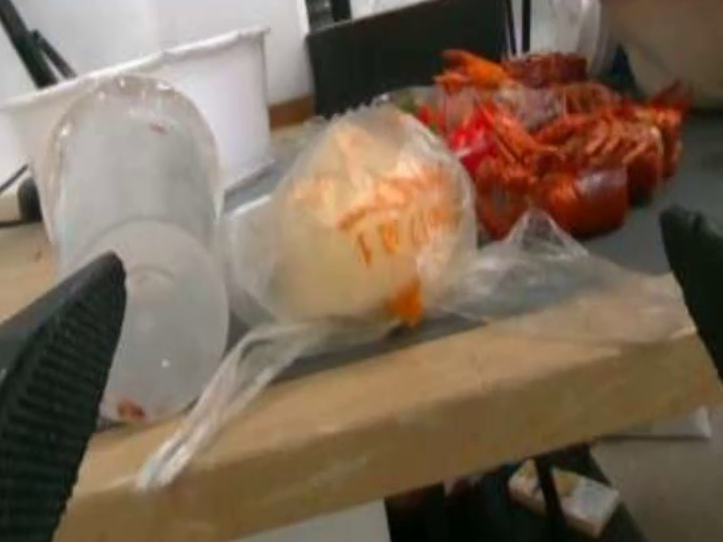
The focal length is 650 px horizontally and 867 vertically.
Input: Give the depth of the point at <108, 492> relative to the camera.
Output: 200 mm.
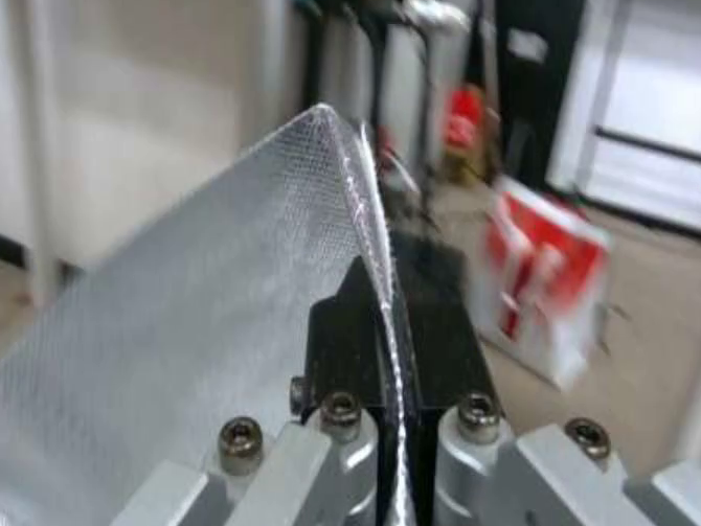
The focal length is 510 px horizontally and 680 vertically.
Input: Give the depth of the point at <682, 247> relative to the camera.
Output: 2453 mm.
